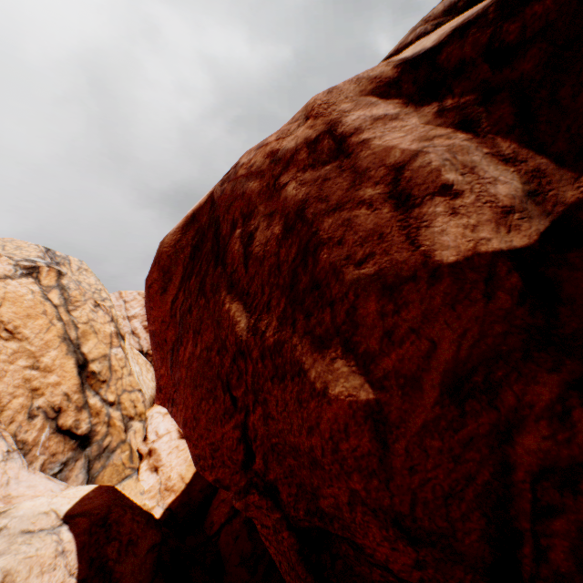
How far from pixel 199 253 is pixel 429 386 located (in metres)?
5.42

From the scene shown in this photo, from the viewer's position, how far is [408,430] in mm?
3230

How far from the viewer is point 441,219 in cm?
337

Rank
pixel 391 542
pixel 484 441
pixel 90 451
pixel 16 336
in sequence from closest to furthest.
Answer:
pixel 484 441, pixel 391 542, pixel 16 336, pixel 90 451

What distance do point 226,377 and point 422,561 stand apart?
358cm

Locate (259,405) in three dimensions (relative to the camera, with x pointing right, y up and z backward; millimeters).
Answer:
(-525, -1855, -4730)

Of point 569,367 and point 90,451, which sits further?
point 90,451

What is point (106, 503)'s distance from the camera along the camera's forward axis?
8.65 meters

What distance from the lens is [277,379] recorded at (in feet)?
14.0

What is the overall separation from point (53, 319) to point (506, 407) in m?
26.1

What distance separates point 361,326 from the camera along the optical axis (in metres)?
3.58

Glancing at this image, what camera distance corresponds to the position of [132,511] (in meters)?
9.01

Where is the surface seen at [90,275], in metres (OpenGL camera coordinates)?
(-19.68, 1.56, -28.56)

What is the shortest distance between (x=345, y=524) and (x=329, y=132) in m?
5.96

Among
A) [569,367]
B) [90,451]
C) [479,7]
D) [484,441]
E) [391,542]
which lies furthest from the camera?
[90,451]

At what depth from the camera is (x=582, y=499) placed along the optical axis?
243 centimetres

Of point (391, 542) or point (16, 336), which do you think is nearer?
point (391, 542)

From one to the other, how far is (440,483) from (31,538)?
32.4ft

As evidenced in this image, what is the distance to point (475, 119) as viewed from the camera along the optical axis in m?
3.89

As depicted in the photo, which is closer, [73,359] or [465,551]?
[465,551]

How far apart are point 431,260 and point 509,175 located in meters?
1.47

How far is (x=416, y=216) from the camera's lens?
138 inches

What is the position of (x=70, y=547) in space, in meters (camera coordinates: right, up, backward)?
(-5.70, -6.61, -7.52)
